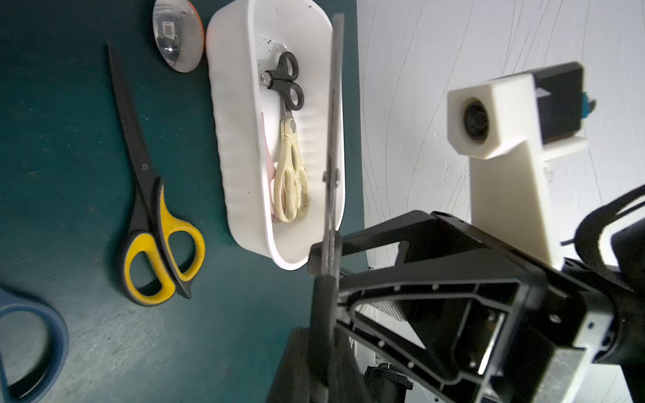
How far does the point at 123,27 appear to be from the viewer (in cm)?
17.0

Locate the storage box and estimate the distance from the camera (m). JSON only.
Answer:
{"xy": [231, 129], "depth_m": 0.215}

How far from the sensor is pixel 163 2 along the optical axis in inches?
7.22

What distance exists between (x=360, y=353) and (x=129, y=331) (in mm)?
454

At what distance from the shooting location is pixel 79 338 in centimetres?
16.2

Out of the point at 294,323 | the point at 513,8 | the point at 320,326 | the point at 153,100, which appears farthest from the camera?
the point at 513,8

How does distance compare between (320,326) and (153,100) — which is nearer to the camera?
(320,326)

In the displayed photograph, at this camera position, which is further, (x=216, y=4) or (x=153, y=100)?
(x=216, y=4)

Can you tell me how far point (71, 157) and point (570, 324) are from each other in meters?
0.256

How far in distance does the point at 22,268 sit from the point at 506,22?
0.670 metres

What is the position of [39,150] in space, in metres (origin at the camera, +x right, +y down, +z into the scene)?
(-0.152, -0.026, 0.140)

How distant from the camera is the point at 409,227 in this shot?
0.159m

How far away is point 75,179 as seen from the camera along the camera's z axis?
154mm

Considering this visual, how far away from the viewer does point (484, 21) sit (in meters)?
0.476

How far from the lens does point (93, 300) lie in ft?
0.546

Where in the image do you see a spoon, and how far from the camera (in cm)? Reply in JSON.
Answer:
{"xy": [177, 36], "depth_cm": 19.5}

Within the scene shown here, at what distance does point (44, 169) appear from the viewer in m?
0.143

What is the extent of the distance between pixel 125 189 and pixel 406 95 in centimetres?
53.8

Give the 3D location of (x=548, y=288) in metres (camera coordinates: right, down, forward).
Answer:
(0.092, 0.033, 0.109)
